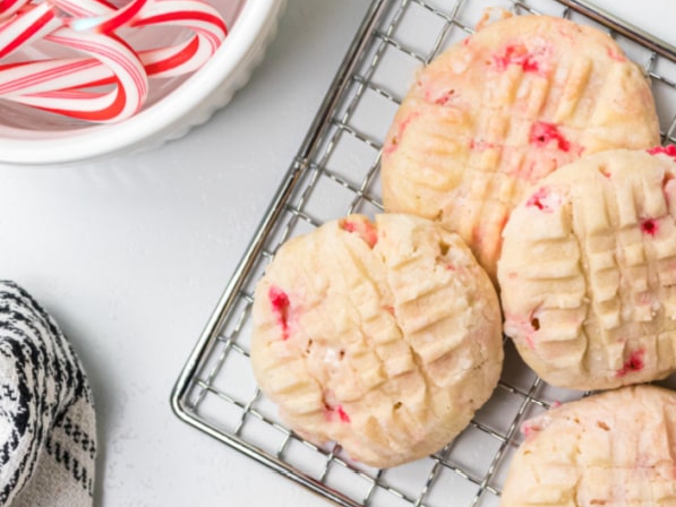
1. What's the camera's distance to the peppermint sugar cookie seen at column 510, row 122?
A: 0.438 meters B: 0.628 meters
A: 0.438 meters
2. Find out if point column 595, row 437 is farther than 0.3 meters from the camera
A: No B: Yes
B: Yes
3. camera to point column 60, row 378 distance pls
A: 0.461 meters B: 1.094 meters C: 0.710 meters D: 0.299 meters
A: 0.461 meters
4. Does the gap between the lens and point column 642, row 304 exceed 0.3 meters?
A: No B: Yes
B: Yes
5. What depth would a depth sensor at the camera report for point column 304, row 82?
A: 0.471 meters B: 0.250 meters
A: 0.471 meters
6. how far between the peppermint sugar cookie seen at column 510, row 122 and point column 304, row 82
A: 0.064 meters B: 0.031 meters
A: 0.064 meters
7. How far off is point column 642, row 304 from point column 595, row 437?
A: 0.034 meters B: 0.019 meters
A: 0.034 meters
